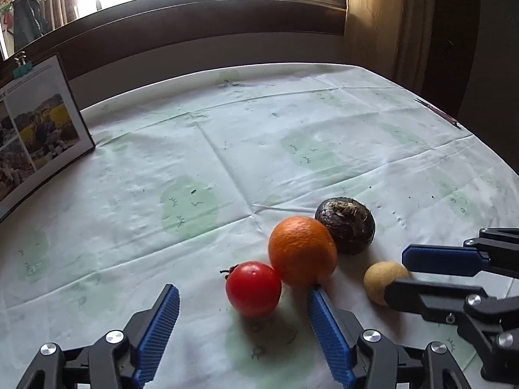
Moving the tomato near (x=253, y=286) toward the dark fruit near (x=350, y=224): up or down, as seen in the picture?
=> up
If the tomato near (x=253, y=286) were picked up and set down at the dark fruit near (x=350, y=224), which way would it have moved across the image: left or right?
=> right
Is the tomato near (x=253, y=286) thinner than 0.05 m across?
=> Yep
